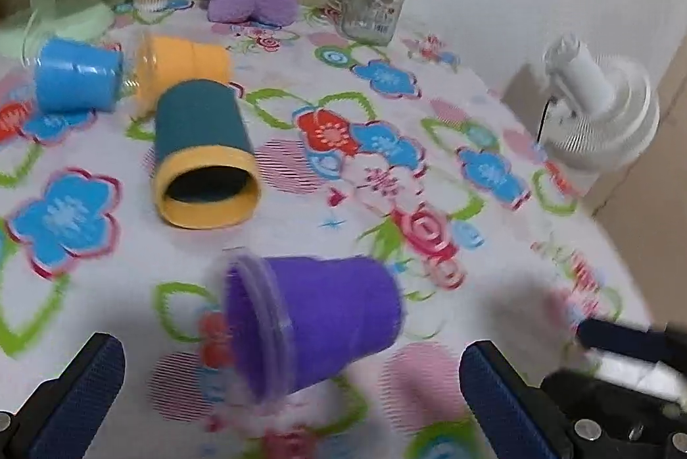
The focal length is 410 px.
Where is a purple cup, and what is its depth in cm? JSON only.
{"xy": [312, 328], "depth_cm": 15.5}
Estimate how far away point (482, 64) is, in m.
0.747
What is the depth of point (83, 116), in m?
0.322
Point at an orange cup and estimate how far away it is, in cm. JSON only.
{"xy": [184, 70], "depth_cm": 30.1}
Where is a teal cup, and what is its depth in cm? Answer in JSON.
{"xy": [204, 157], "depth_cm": 22.6}
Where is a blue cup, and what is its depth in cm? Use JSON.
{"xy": [79, 83], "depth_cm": 29.3}
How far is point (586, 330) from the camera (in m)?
0.170
